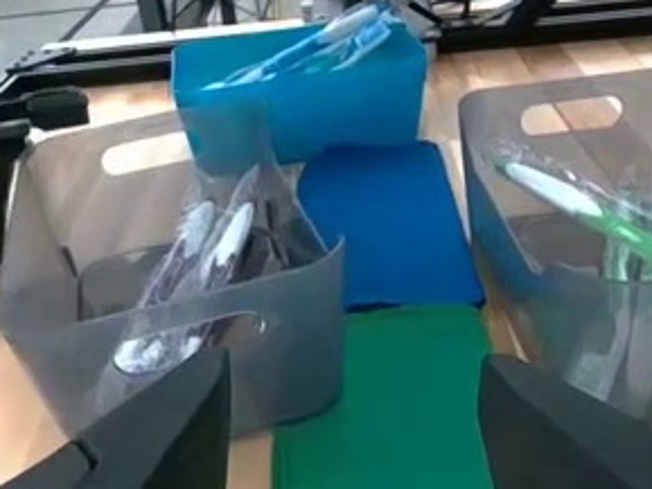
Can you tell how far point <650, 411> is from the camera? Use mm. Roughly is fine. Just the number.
301
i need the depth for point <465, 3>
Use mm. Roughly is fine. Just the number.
746
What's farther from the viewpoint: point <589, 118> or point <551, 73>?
point <551, 73>
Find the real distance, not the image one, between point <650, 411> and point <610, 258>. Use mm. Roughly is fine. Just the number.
85
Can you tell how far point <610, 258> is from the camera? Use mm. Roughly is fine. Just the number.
359
